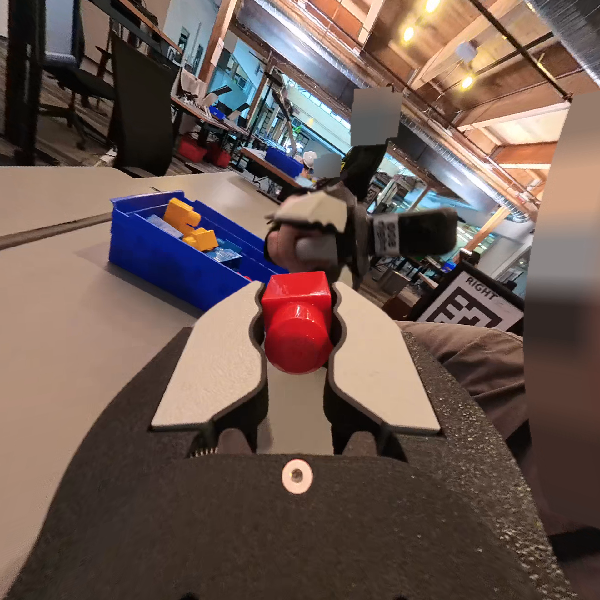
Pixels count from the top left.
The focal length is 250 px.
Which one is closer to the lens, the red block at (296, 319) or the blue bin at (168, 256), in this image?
Going with the red block.
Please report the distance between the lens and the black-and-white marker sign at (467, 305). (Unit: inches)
I'd say 29.9 inches.
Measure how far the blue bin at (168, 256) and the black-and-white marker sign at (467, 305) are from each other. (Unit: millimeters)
Close to 803 millimeters.
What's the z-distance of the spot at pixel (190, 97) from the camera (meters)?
Roughly 3.939 meters from the viewpoint.
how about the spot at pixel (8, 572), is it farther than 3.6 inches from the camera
yes
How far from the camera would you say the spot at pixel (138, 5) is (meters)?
The spot at pixel (138, 5) sits about 1.996 meters away.
